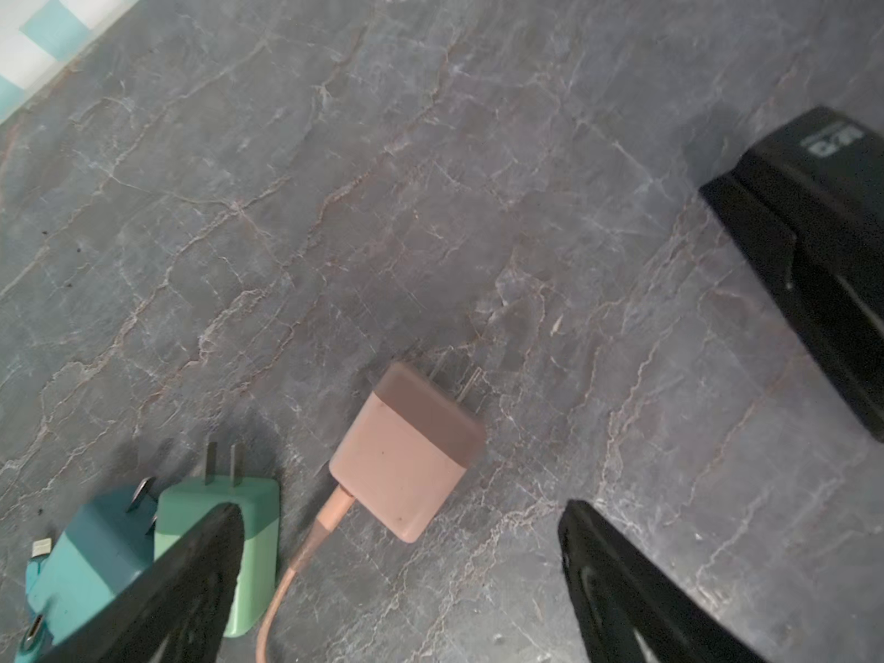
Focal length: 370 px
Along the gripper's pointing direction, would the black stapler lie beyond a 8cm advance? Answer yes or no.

No.

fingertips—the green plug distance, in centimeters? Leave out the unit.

9.8

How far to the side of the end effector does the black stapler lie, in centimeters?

12.2 right

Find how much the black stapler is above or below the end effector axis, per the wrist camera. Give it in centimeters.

6.8 up

